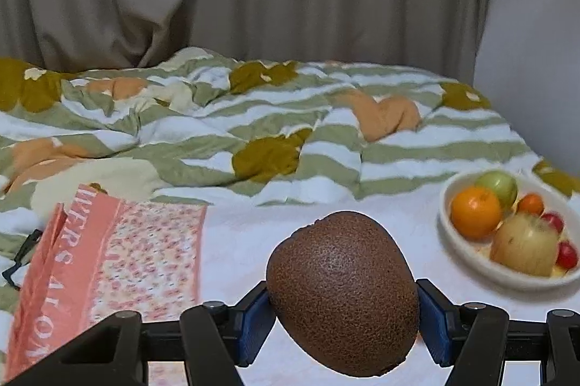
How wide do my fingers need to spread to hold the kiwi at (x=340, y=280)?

4.8cm

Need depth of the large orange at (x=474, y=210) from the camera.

42.2cm

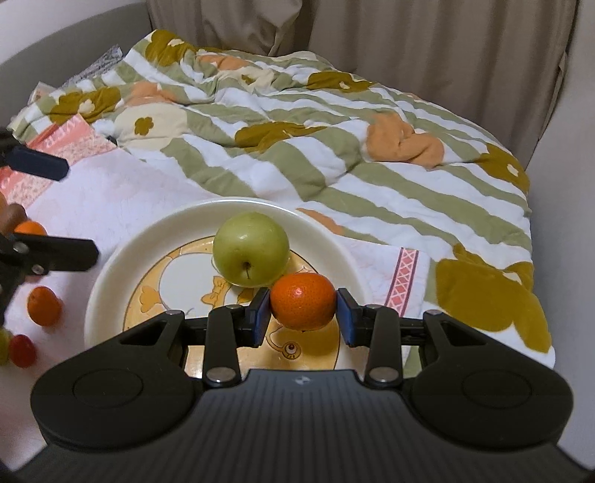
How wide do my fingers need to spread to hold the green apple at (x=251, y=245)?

5.3cm

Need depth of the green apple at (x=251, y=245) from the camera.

17.7cm

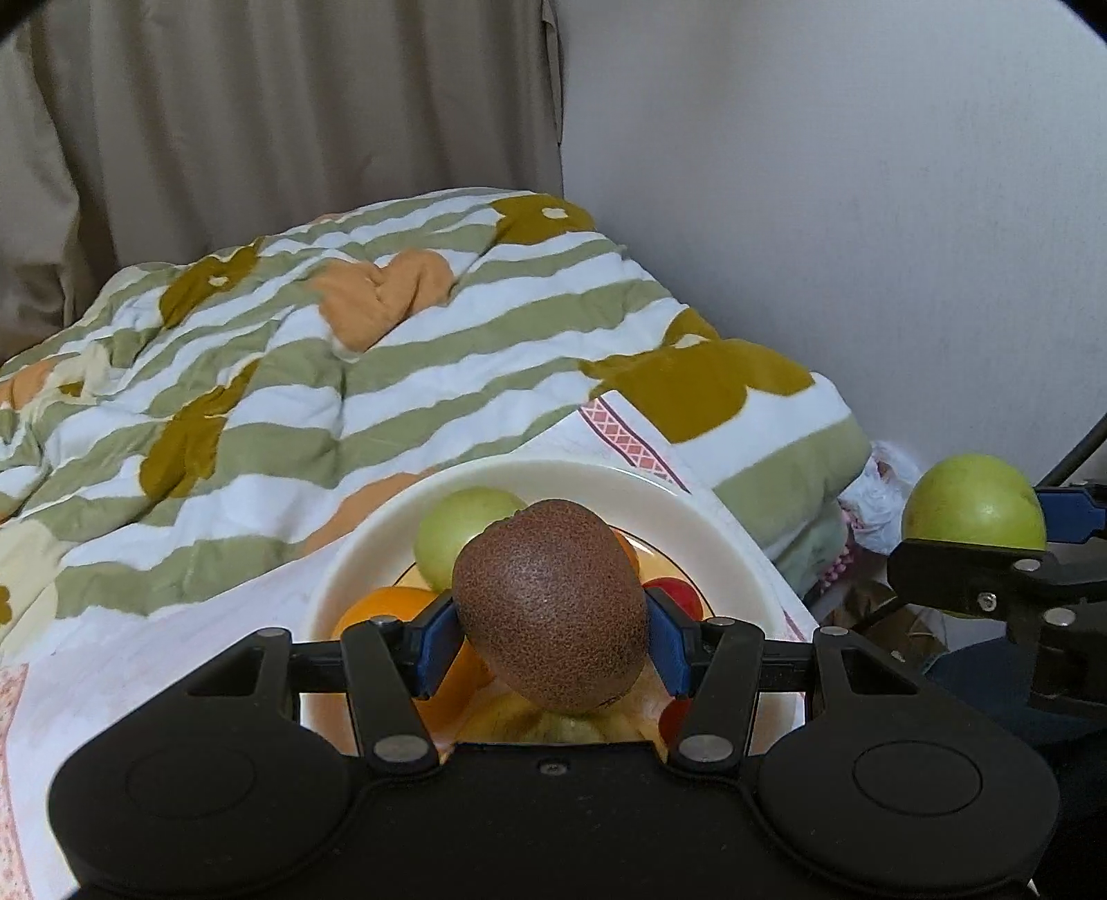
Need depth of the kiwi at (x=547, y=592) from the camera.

12.7cm

